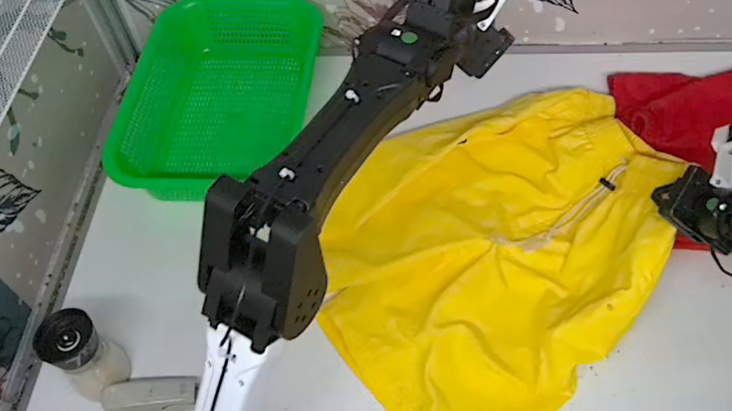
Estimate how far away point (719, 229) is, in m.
0.772
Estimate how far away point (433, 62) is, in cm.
69.0
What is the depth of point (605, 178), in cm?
101.5
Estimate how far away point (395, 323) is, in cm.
91.2
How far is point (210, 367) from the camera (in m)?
0.616
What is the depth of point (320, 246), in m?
0.580
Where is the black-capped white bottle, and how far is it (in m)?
(67, 337), 0.792 m
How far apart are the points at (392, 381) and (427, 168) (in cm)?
28.8
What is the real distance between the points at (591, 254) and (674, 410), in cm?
20.7
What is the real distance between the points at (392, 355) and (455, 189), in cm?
24.9
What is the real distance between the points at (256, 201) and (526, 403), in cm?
45.5
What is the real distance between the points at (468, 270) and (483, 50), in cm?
29.3
